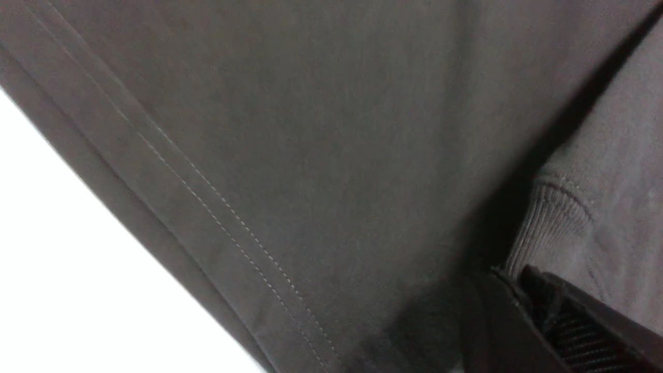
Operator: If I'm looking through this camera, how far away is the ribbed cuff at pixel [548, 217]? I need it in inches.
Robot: 6.4 in
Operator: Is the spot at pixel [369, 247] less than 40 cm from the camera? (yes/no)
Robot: yes
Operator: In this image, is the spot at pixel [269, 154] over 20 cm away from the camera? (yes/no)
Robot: no
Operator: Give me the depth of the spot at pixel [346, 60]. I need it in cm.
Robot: 16.6 cm
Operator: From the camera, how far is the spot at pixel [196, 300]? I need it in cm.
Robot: 17.4 cm
